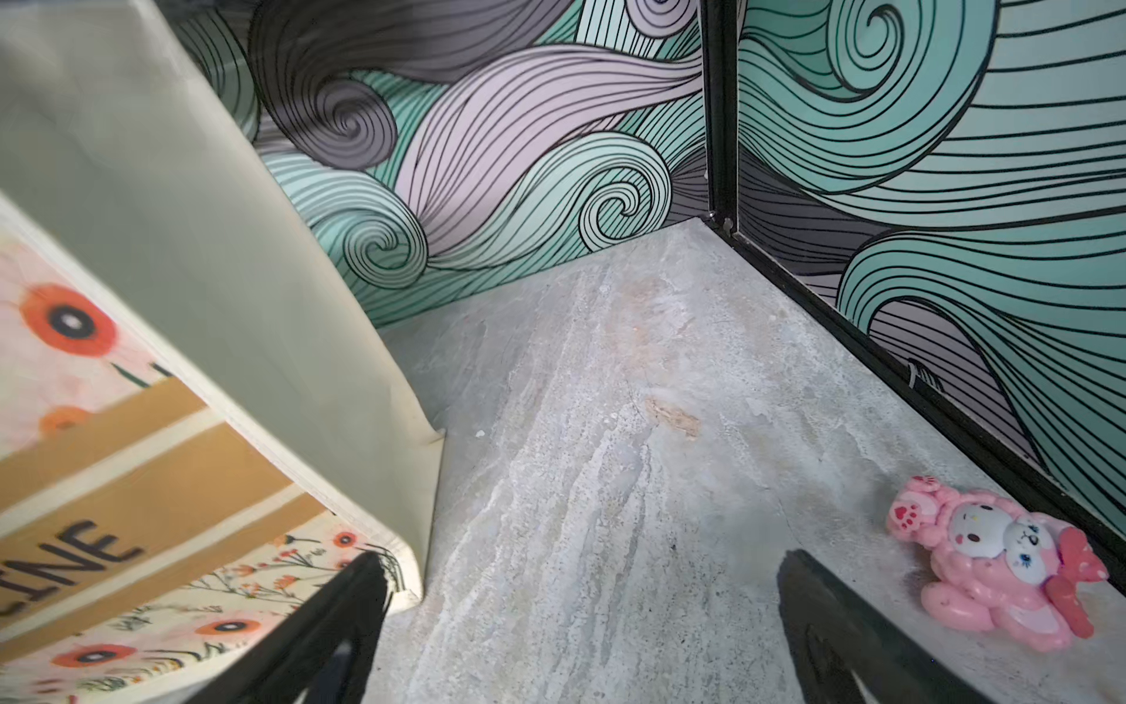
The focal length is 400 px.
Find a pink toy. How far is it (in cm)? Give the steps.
Position in the image: (1000, 568)
Edges: (974, 631), (1011, 499)
Size in pixels = √((1011 − 974)² + (631 − 499)²) = 137 px
Physical size ≈ 6.0 cm
Distance from the camera = focal length × physical size ÷ size in pixels = 400 × 6.0 ÷ 137 = 17.5 cm
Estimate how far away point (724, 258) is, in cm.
46.1
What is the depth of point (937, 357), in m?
0.309
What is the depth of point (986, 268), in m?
0.259
